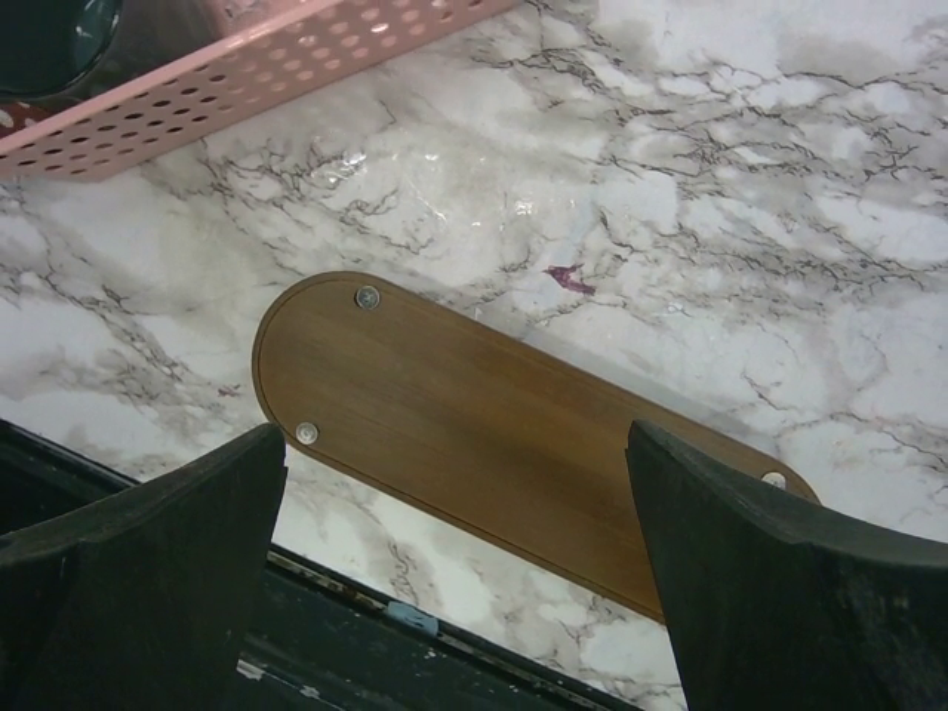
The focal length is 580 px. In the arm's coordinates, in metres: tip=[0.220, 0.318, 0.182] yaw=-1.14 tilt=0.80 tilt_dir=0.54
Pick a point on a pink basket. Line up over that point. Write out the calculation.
Pink basket: pixel (317, 43)
Spot straight below the gripper: (502, 376)
Offset right in the image ≈ -0.076 m
Offset up in the image ≈ 0.149 m
Image right, in the arm's axes = (cos(yaw), sin(yaw)) = (cos(-1.14), sin(-1.14)) = (0.418, -0.909)
Image up, in the arm's axes = (-sin(yaw), cos(yaw)) = (0.909, 0.418)
Move = offset right · image right + offset up · image up = -0.076 · (0.418, -0.909) + 0.149 · (0.909, 0.418) = (0.104, 0.131) m
New position = tip + move = (0.220, 0.318) + (0.104, 0.131) = (0.324, 0.449) m
Distance to move = √(0.104² + 0.131²) = 0.167 m
Lined up before moving (within 0.02 m)? 0.167 ≥ 0.02, so no
